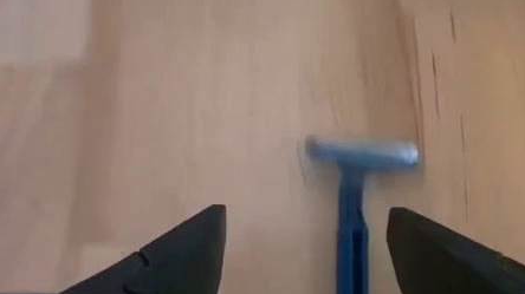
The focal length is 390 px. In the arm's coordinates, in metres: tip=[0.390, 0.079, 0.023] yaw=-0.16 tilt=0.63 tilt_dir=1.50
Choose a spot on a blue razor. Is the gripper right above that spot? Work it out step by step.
Blue razor: pixel (352, 206)
Where the gripper would land: (313, 228)
Offset right in the picture: about 0.015 m
Offset up in the picture: about 0.007 m
Picture right, in the arm's axes = (cos(yaw), sin(yaw)) = (cos(-0.16), sin(-0.16)) = (0.987, -0.159)
Picture up, in the arm's axes = (-sin(yaw), cos(yaw)) = (0.159, 0.987)
Move = offset right * picture right + offset up * picture up = 0.015 * (0.987, -0.159) + 0.007 * (0.159, 0.987) = (0.016, 0.005) m
Target = tip + move = (0.390, 0.079) + (0.016, 0.005) = (0.406, 0.084) m
Length of the move = sqrt(0.016^2 + 0.005^2) = 0.017 m
Lined up (within 0.02 m)? 0.017 < 0.02, so yes
